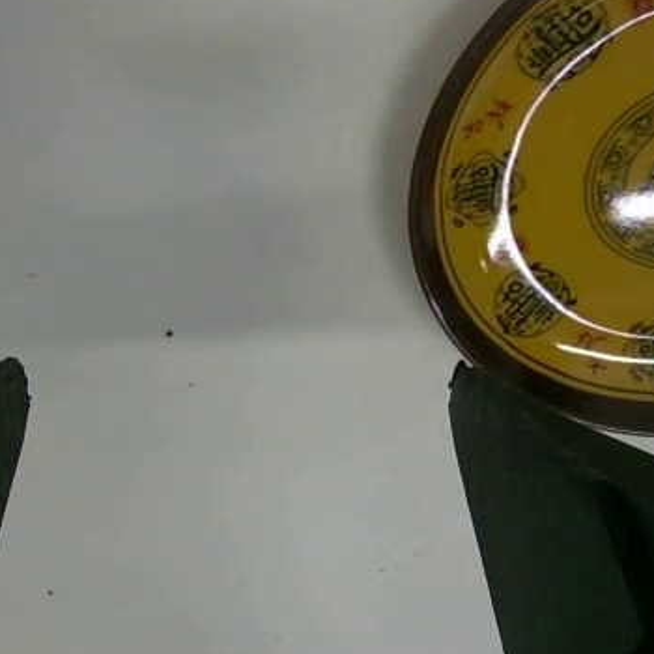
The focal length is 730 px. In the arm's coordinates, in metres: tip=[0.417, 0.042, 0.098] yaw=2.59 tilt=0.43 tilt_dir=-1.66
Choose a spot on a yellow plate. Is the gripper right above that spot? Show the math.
Yellow plate: at (634, 202)
Going straight down, the gripper lands at: (303, 218)
Offset right in the image ≈ 0.093 m
Offset up in the image ≈ 0.014 m
Image right, in the arm's axes = (cos(yaw), sin(yaw)) = (cos(2.59), sin(2.59)) = (-0.852, 0.524)
Image up, in the arm's axes = (-sin(yaw), cos(yaw)) = (-0.524, -0.852)
Move = offset right × image right + offset up × image up = 0.093 × (-0.852, 0.524) + 0.014 × (-0.524, -0.852) = (-0.087, 0.037) m
Target = tip + move = (0.417, 0.042) + (-0.087, 0.037) = (0.330, 0.079) m
Distance to move = √((-0.087)² + 0.037²) = 0.095 m
Lined up (within 0.02 m)? 0.095 ≥ 0.02, so no
